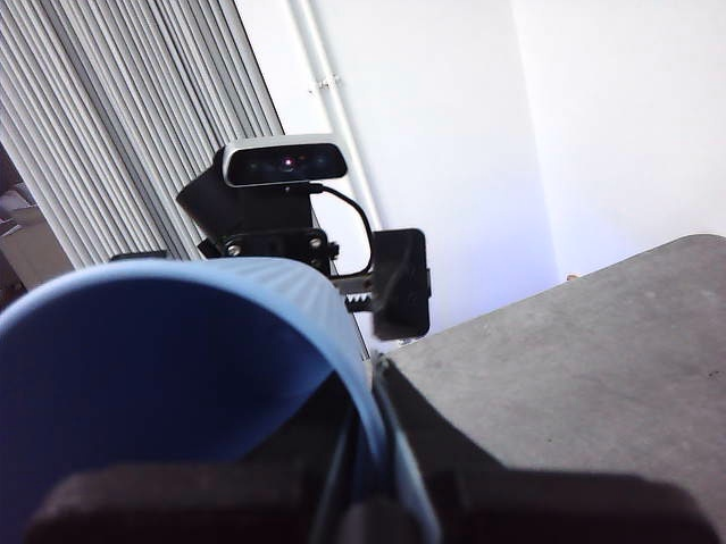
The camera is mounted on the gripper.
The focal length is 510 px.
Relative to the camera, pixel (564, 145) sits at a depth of 137.4 cm.
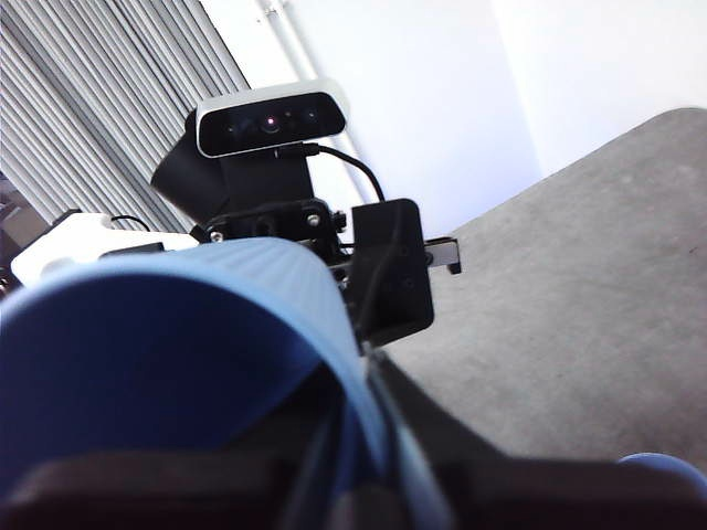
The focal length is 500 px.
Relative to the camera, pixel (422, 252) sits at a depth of 24.7 cm.
